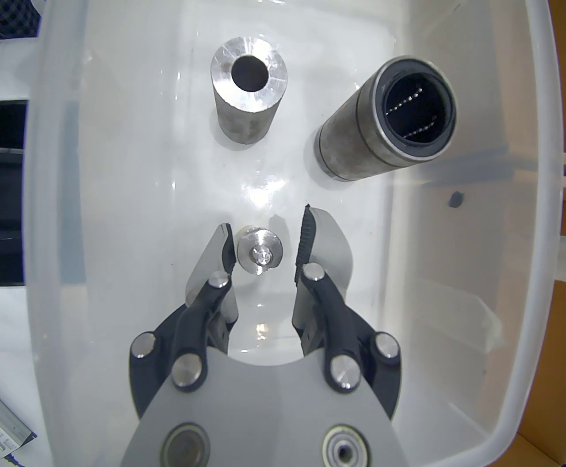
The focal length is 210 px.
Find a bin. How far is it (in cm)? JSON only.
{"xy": [66, 221], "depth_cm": 13.6}
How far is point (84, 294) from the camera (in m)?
0.14
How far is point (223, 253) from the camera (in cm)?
10.4
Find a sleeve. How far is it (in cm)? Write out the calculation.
Location: (248, 97)
Endpoints: (214, 95), (287, 83)
Span in pixels = √((287 - 214)² + (95 - 83)²) = 74 px
Actual span ≈ 3.7 cm
Distance from the camera = focal length × actual span / span in pixels = 210 × 3.7 / 74 = 10.5 cm
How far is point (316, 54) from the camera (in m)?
0.16
